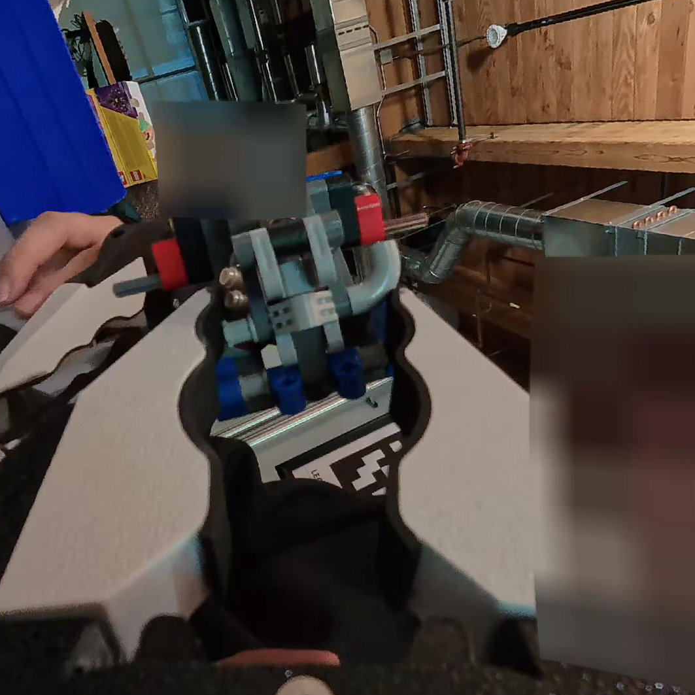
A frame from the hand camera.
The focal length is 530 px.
| measured depth of the point at (263,285) | 4.8 inches |
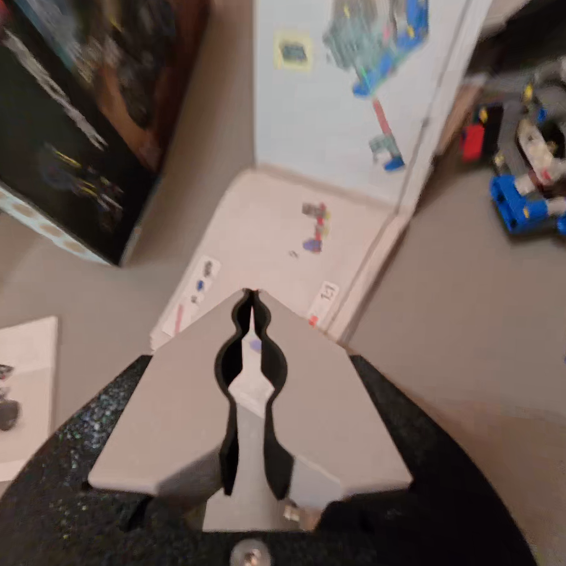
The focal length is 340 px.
| measured depth of the point at (373,211) | 7.9 inches |
